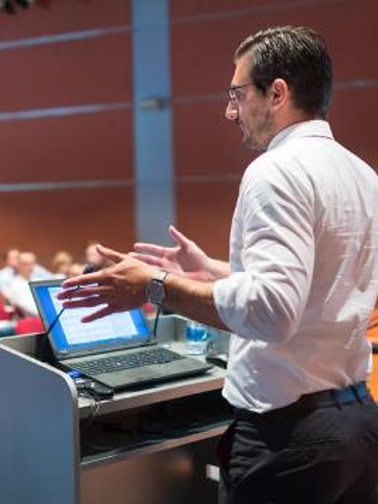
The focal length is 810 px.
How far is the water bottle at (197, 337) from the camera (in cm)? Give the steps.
Edges: (197, 323), (197, 354)
Actual span: about 10.9 cm
Span in the image = 354 - 323 = 31 px
Distance = focal length * actual span / span in the image = 810 * 10.9 / 31 = 284.8 cm
